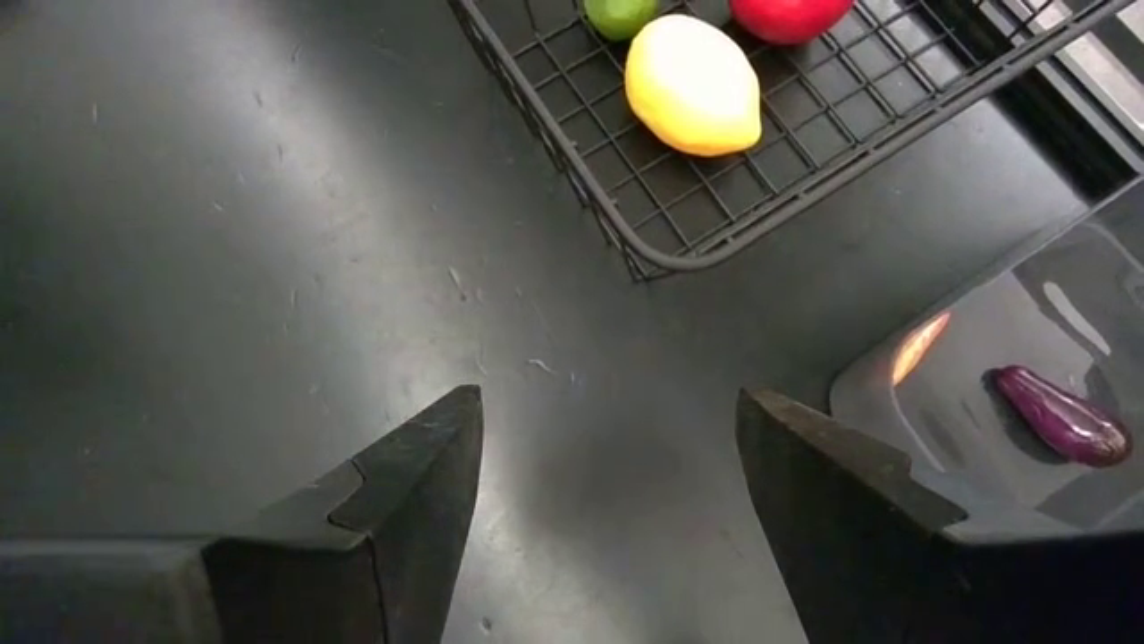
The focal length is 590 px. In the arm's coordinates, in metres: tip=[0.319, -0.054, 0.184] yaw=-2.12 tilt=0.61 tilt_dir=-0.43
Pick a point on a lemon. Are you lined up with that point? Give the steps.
Lemon: pixel (696, 83)
Where the gripper would land if lowered vertically: (623, 450)
Offset right in the picture ~ 0.038 m
Offset up in the picture ~ 0.169 m
Picture right, in the arm's axes = (cos(yaw), sin(yaw)) = (cos(-2.12), sin(-2.12)) = (-0.522, -0.853)
Picture up, in the arm's axes = (-sin(yaw), cos(yaw)) = (0.853, -0.522)
Move = offset right * picture right + offset up * picture up = 0.038 * (-0.522, -0.853) + 0.169 * (0.853, -0.522) = (0.124, -0.121) m
Target = tip + move = (0.319, -0.054) + (0.124, -0.121) = (0.443, -0.175) m
Length of the move = sqrt(0.124**2 + (-0.121)**2) = 0.173 m
Lined up (within 0.02 m)? 0.173 >= 0.02, so no
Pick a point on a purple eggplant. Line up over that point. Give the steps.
Purple eggplant: pixel (1059, 415)
Where the gripper would land if lowered vertically: (623, 450)
Offset right in the picture ~ 0.203 m
Offset up in the picture ~ 0.014 m
Picture right, in the arm's axes = (cos(yaw), sin(yaw)) = (cos(-2.12), sin(-2.12)) = (-0.522, -0.853)
Picture up, in the arm's axes = (-sin(yaw), cos(yaw)) = (0.853, -0.522)
Move = offset right * picture right + offset up * picture up = 0.203 * (-0.522, -0.853) + 0.014 * (0.853, -0.522) = (-0.094, -0.180) m
Target = tip + move = (0.319, -0.054) + (-0.094, -0.180) = (0.225, -0.234) m
Length of the move = sqrt((-0.094)**2 + (-0.180)**2) = 0.203 m
Lined up to begin with (within 0.02 m)? 0.203 >= 0.02, so no
